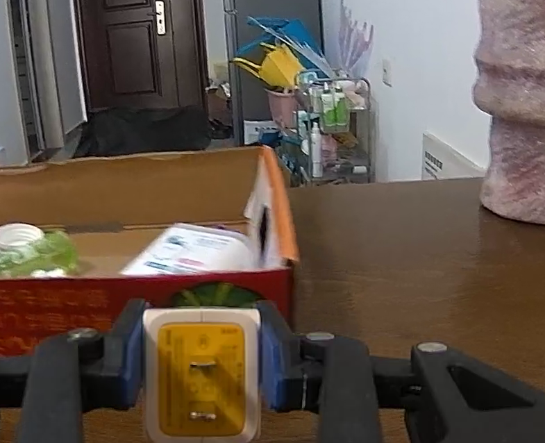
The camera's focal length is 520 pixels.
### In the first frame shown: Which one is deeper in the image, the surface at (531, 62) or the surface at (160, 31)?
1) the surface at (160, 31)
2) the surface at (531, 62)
1)

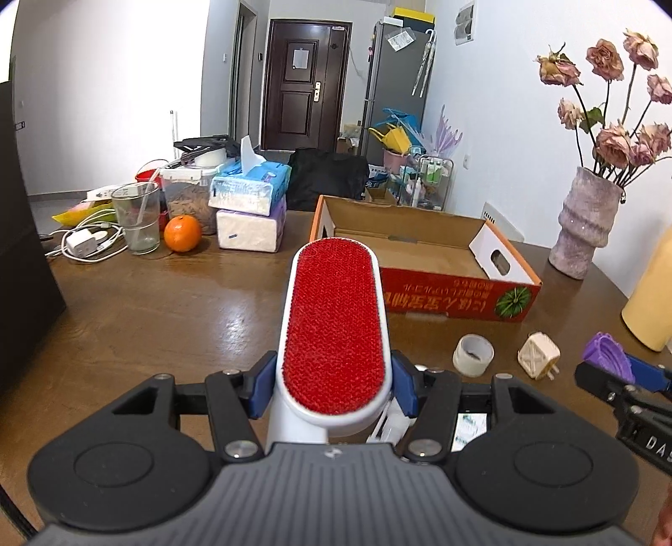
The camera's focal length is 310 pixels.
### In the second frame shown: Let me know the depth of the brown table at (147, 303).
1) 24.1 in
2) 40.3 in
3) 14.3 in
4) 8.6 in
3)

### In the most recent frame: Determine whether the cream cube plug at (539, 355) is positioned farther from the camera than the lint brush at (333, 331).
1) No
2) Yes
2)

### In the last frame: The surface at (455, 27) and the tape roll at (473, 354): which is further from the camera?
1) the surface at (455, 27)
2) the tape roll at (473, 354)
1)

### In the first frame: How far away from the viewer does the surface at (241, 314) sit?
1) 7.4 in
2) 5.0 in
2)

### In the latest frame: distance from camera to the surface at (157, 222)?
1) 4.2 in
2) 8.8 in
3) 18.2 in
3)

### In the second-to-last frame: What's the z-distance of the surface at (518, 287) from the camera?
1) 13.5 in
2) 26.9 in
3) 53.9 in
1)

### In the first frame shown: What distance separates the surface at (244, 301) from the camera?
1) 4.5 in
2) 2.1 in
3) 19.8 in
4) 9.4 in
4)

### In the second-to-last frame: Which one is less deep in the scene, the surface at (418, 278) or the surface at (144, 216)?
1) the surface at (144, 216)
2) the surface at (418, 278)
2)

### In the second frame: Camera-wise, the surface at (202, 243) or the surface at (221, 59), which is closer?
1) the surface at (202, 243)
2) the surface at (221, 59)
1)

